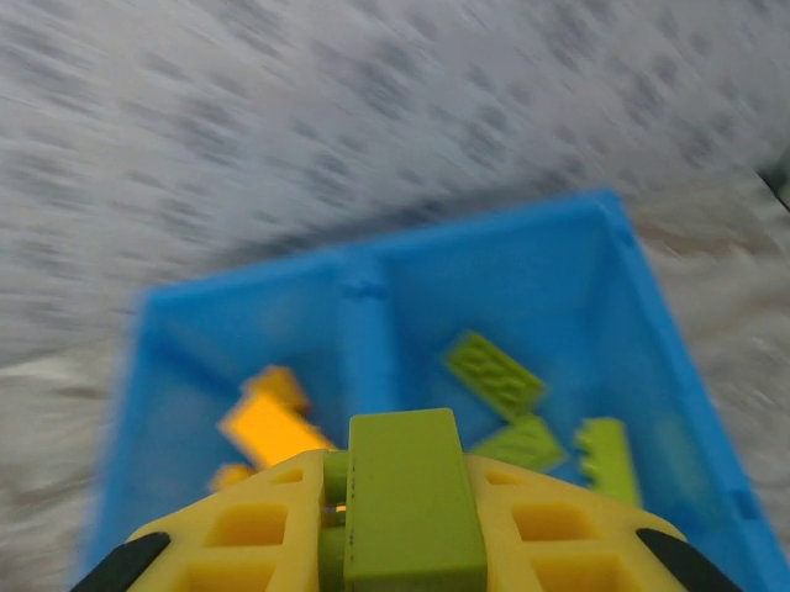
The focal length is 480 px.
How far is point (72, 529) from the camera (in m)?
0.36
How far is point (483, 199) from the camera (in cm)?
39.2
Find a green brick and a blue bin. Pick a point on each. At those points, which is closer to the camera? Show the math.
Green brick: at (412, 527), depth ≈ 6.8 cm
Blue bin: at (552, 280), depth ≈ 33.0 cm
Compare the depths: 6.8 < 33.0
Answer: green brick
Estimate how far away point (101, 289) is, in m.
0.41
